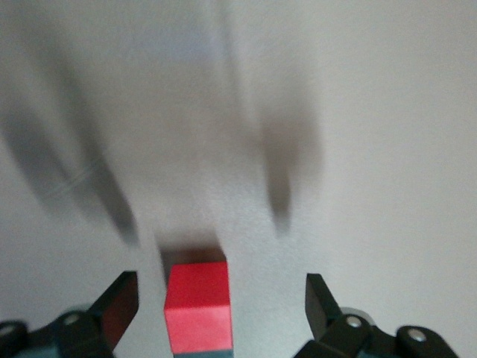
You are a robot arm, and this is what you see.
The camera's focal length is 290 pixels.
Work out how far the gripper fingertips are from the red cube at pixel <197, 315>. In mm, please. 24 mm
